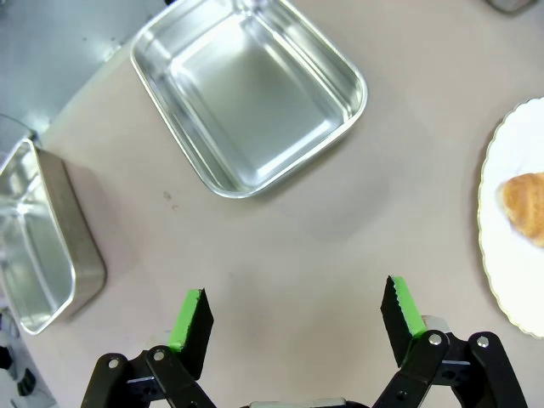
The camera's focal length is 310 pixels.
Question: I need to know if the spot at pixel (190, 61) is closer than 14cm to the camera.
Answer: No.

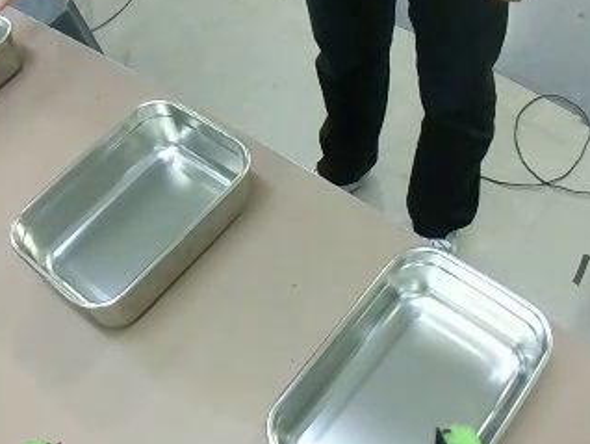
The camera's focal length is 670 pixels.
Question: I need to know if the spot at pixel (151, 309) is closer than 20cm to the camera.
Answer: No.

